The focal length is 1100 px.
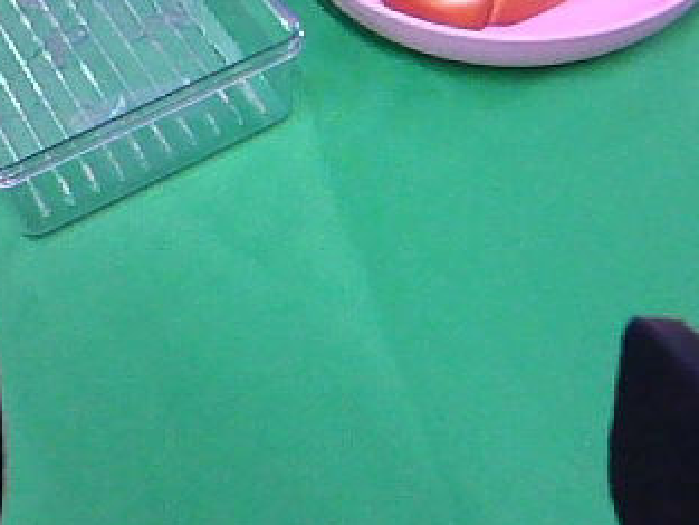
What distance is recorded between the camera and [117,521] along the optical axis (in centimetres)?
37.0

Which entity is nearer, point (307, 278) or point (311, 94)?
point (307, 278)

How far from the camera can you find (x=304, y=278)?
16.46 inches

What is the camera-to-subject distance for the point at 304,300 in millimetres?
413

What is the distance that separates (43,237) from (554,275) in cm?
19.6

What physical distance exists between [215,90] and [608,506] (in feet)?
0.650

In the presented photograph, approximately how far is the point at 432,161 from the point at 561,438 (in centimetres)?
12.2

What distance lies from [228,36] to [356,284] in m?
0.140

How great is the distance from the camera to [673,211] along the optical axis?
0.434 m

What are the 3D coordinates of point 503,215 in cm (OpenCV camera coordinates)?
(6.0, -1.8, 43.3)

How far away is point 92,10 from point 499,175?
0.204 meters

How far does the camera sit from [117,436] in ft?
1.263

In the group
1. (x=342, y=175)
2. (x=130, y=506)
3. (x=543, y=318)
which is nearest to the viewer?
(x=130, y=506)

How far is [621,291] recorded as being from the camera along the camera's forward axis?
16.33 inches

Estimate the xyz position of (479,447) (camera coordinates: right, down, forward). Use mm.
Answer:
(43, 61, 383)

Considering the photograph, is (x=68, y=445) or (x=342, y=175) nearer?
(x=68, y=445)

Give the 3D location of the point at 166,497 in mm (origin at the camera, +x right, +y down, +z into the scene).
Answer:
(-60, 76, 374)

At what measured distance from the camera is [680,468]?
108 mm

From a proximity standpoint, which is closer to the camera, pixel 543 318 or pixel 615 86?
pixel 543 318

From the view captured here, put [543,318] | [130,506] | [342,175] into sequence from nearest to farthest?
[130,506]
[543,318]
[342,175]

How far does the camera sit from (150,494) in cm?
37.4

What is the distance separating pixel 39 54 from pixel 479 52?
0.640ft

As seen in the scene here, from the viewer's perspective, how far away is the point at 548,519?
370 mm
